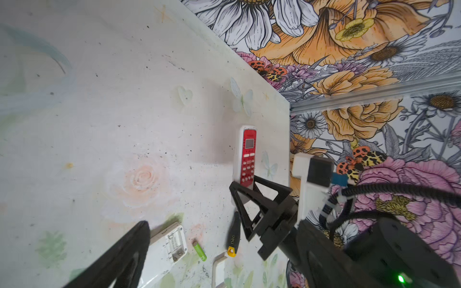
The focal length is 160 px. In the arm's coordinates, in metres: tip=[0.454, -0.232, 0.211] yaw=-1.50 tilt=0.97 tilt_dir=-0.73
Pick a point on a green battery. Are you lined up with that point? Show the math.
Green battery: at (196, 244)
Spot straight below the gripper: (121, 192)
Offset right in the image ≈ 0.129 m
Offset up in the image ≈ -0.102 m
Image right, in the arm's axes = (cos(yaw), sin(yaw)) = (cos(-1.50), sin(-1.50)) = (0.071, -0.997)
Image up, in the arm's axes = (-sin(yaw), cos(yaw)) = (0.997, 0.071)
Move = offset right * image right + offset up * image up = 0.129 * (0.071, -0.997) + (-0.102) * (0.997, 0.071) = (-0.093, -0.136) m
New position = tip + move = (0.454, -0.232) + (-0.093, -0.136) = (0.361, -0.368) m
Distance to move = sqrt((-0.093)^2 + (-0.136)^2) = 0.165 m
Lined up (within 0.02 m)? 0.165 >= 0.02, so no
